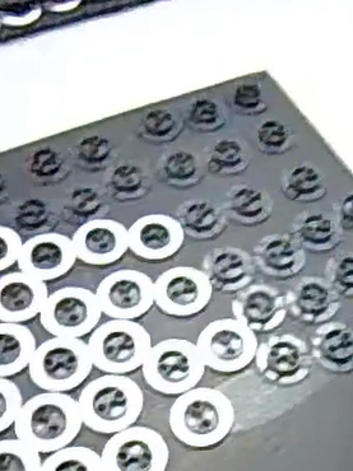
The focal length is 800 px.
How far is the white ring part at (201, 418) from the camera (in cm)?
37.9
